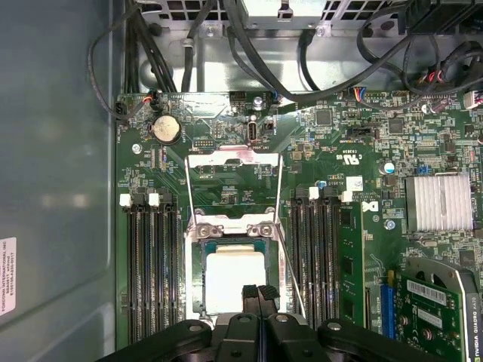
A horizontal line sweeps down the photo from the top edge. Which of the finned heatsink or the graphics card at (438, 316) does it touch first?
the finned heatsink
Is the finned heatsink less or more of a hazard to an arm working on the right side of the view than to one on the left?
more
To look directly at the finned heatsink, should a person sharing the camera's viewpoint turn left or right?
right
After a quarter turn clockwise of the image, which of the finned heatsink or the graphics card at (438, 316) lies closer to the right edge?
the finned heatsink
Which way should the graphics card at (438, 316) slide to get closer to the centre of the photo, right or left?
left
